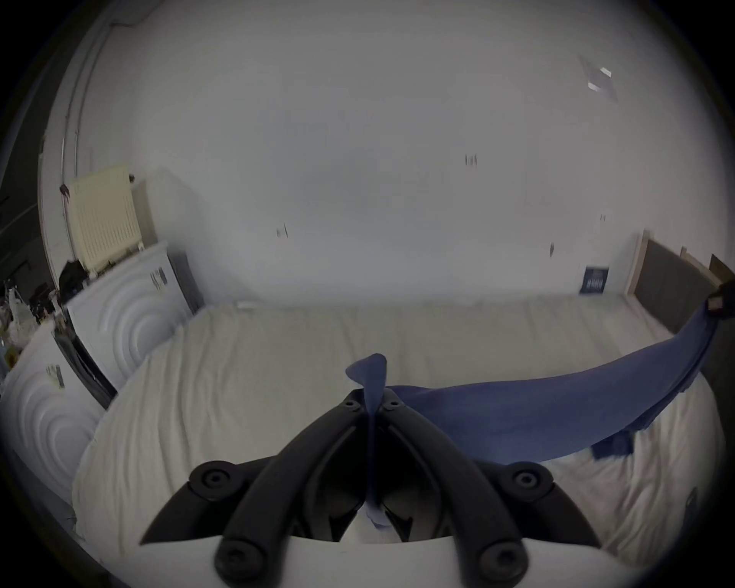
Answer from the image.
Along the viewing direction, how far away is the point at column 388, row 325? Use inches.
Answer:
23.7 inches.
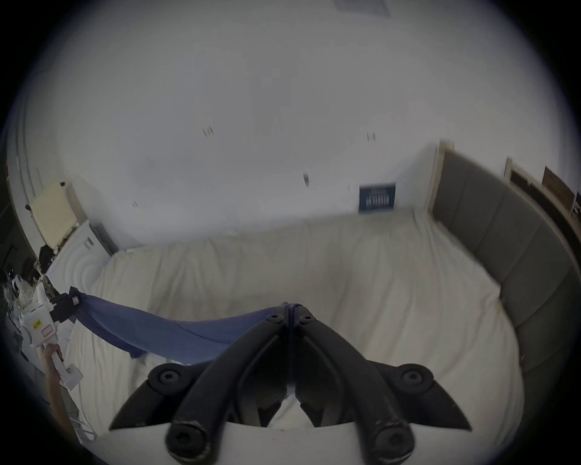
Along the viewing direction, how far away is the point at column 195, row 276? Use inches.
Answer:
22.3 inches.
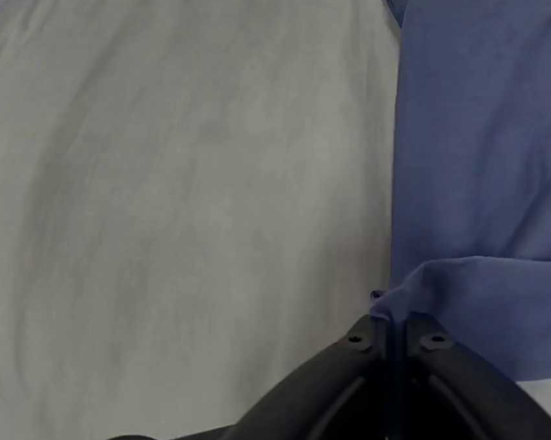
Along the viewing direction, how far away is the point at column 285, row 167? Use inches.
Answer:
7.5 inches.
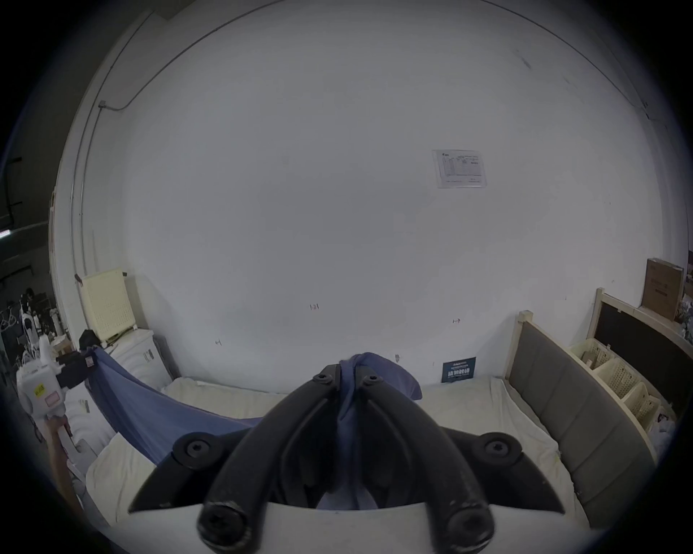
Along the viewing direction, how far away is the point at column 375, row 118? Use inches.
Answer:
26.1 inches.
